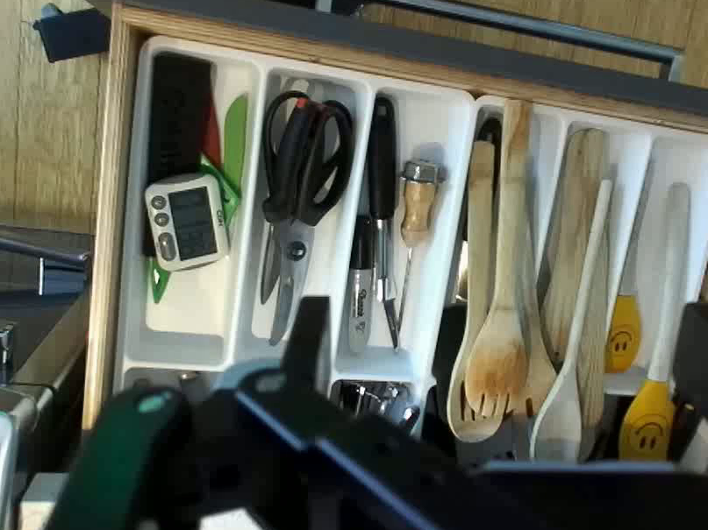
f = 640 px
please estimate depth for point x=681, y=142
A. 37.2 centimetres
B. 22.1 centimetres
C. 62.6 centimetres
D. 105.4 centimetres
C
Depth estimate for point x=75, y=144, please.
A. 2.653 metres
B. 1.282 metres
B
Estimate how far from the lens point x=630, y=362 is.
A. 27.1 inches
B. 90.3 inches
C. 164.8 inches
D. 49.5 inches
A
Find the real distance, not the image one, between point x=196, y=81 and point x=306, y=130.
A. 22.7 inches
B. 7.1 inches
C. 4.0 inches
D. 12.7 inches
C
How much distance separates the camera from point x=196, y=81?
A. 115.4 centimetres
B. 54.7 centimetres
B
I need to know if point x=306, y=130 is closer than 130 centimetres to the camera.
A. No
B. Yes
B
